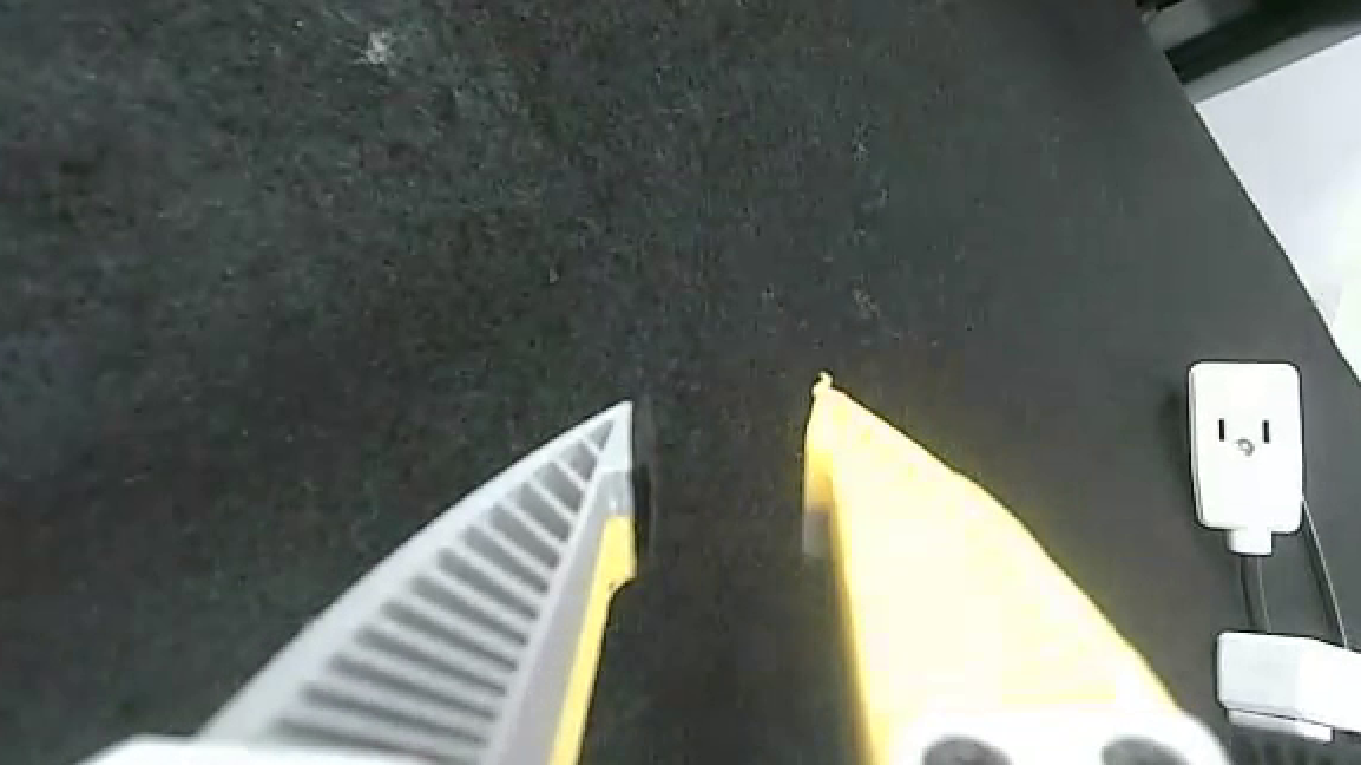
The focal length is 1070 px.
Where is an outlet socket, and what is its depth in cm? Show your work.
Location: (1246, 440)
Edges: (1243, 363), (1248, 557)
Span in pixels = sqrt((1248 - 1243)**2 + (557 - 363)**2) = 194 px
True span ~ 5.6 cm
Distance = focal length * true span / span in pixels = 1070 * 5.6 / 194 = 30.9 cm
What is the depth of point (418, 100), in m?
0.19
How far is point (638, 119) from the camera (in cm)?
22.2
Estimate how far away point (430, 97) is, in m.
0.19
